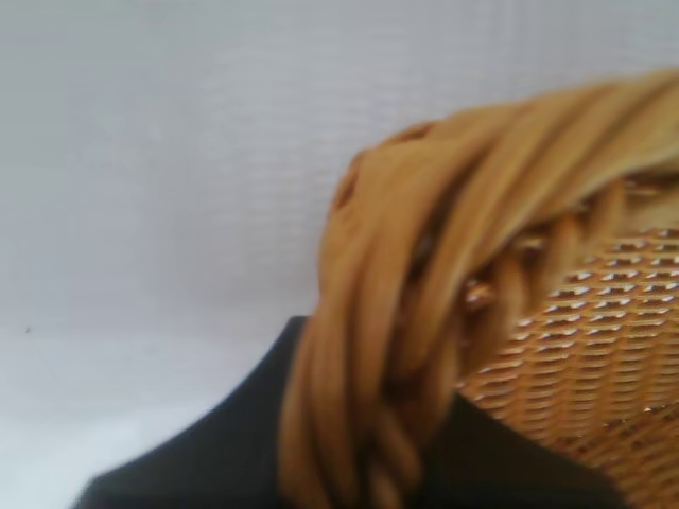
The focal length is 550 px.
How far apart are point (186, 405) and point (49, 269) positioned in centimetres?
7.7

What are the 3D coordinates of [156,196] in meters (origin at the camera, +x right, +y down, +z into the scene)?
(-0.064, -0.015, 0.185)

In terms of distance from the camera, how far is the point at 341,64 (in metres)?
0.188

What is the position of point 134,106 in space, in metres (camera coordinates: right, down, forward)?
(-0.066, -0.042, 0.172)

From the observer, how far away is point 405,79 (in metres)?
0.197

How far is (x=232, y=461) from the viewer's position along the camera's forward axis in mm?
63

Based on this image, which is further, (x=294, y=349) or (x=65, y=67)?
(x=65, y=67)

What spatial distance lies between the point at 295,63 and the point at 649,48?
14.8 cm

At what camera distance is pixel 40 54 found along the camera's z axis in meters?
0.159

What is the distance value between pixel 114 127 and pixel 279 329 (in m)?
0.098

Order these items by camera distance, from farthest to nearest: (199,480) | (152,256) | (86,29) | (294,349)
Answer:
1. (152,256)
2. (86,29)
3. (294,349)
4. (199,480)

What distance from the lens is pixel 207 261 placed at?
20.0cm

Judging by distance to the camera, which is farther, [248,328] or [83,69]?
[248,328]

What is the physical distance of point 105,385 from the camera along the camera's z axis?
0.207 meters

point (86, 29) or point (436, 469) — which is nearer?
point (436, 469)

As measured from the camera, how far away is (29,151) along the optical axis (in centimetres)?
16.8

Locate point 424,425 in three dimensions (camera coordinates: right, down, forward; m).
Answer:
(0.011, 0.025, 0.074)

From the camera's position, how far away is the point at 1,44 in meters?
0.155

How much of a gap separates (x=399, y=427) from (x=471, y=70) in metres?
0.162

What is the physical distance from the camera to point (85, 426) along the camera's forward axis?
211 mm

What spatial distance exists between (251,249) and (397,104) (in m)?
0.076

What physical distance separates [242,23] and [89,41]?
0.045m

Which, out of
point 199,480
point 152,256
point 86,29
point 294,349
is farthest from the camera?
point 152,256
